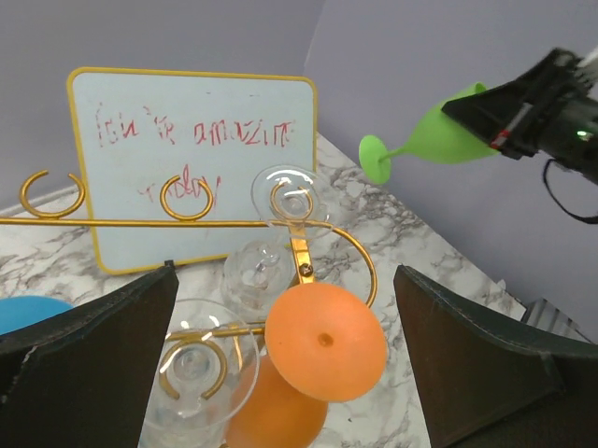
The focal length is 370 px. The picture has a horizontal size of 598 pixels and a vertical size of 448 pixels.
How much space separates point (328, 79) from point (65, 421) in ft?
2.953

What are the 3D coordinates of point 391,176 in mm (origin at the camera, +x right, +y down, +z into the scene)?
(216, -124, 880)

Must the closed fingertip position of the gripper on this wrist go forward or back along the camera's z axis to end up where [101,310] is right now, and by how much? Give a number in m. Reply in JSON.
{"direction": "back", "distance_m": 0.052}

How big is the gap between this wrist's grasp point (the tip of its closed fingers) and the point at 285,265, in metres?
0.193

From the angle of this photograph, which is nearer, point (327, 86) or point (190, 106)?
point (190, 106)

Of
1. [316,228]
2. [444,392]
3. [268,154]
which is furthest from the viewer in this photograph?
[268,154]

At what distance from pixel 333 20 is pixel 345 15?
34 millimetres

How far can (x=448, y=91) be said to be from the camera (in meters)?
0.703

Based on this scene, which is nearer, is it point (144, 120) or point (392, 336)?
point (144, 120)

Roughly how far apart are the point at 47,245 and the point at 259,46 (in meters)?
0.530

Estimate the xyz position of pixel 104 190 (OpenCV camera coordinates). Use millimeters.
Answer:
(-270, -51, 495)

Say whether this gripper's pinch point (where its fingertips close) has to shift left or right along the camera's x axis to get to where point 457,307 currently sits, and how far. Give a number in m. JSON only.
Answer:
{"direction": "right", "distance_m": 0.049}

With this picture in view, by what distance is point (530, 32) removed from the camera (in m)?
0.572

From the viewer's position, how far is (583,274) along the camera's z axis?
698 mm

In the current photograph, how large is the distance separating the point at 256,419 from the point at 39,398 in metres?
0.228

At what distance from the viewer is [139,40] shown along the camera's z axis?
53.4cm

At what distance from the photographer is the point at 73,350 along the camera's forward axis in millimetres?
81

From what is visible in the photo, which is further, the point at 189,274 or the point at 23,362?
the point at 189,274

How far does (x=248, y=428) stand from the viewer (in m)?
0.278

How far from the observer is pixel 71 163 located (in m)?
0.597

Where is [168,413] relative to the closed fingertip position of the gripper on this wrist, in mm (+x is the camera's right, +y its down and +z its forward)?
(-56, 68, 22)

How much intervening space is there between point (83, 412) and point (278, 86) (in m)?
0.546

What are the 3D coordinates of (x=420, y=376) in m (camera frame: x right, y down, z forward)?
(0.039, 0.049, 0.119)

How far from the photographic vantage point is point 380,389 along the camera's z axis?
0.561 metres

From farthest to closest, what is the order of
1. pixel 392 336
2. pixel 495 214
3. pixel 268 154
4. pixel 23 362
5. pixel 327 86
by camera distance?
pixel 327 86 → pixel 495 214 → pixel 392 336 → pixel 268 154 → pixel 23 362

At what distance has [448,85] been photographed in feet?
2.283

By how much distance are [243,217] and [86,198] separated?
0.223 m
